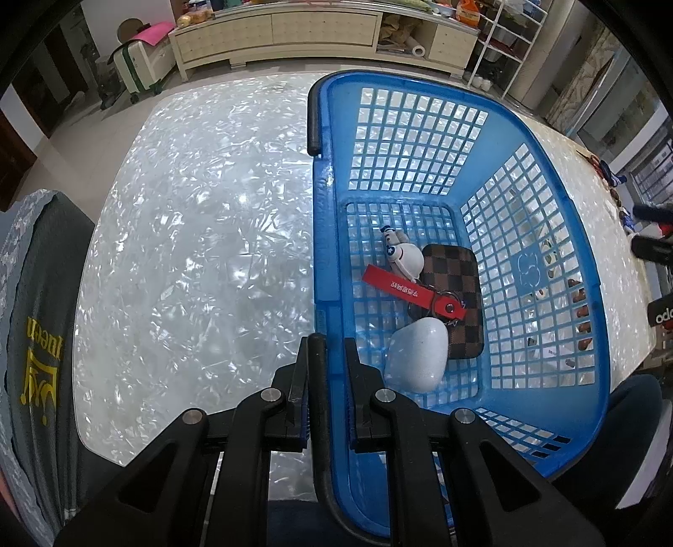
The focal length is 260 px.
camera depth of pixel 176,312 = 0.219 m.
camera-to-pixel 439,249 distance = 0.232 m.
pixel 423,238 to pixel 437,134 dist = 0.108 m.
